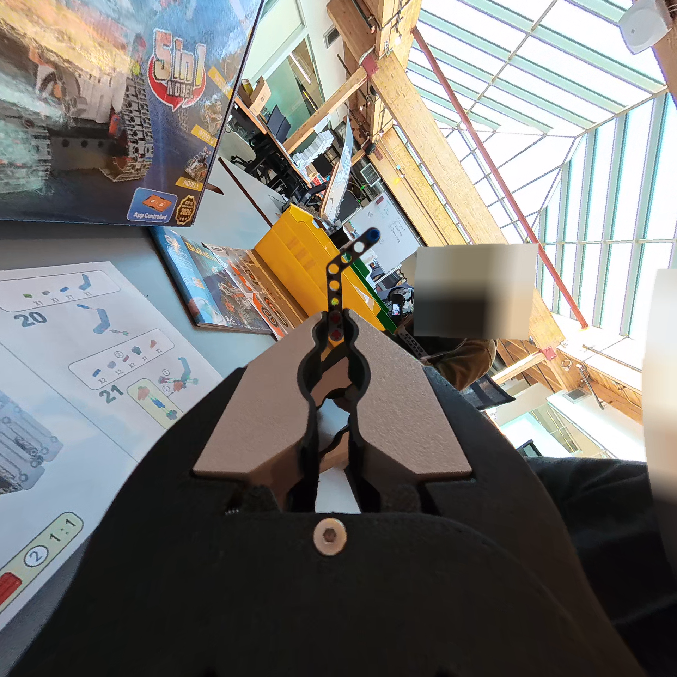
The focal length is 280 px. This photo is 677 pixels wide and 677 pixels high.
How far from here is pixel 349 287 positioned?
51.2 cm

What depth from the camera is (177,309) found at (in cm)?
24.8

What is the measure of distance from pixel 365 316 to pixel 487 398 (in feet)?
3.266

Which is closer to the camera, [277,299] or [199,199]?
[199,199]

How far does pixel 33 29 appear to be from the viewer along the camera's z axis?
4.64 inches

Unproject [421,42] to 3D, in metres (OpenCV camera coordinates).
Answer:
(1.420, -5.077, 4.877)

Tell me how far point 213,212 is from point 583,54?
6.223 meters

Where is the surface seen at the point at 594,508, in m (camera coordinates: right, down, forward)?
(0.293, 0.195, 0.325)

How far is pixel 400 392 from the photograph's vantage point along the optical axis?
0.280ft

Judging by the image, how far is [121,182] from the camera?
0.194m

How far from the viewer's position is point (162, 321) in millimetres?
223

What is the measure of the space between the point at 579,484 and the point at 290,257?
53.2cm

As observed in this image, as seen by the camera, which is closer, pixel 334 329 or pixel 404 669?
pixel 404 669

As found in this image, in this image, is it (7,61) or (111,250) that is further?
(111,250)

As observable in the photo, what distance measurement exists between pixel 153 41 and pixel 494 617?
28.1cm

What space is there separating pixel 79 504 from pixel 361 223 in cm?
406.9

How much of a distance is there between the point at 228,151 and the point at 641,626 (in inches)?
205.64

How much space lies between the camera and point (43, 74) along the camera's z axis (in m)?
0.128

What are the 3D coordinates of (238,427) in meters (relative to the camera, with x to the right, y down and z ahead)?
(-0.026, 0.023, 0.075)

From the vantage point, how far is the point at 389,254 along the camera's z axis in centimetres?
387.7

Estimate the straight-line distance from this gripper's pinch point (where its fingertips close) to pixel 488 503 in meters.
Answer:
0.111

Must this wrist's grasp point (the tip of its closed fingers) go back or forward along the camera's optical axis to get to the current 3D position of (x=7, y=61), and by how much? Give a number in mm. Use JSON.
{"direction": "back", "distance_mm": 37}

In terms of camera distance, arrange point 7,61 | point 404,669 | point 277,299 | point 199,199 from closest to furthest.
1. point 404,669
2. point 7,61
3. point 199,199
4. point 277,299

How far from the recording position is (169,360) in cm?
20.5

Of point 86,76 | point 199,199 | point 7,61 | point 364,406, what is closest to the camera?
point 364,406

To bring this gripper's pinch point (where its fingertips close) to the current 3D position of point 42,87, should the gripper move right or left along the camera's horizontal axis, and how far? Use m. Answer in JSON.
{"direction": "left", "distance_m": 0.135}

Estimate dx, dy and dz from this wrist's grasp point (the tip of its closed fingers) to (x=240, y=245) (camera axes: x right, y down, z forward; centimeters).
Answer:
(-16.1, -13.9, 31.5)
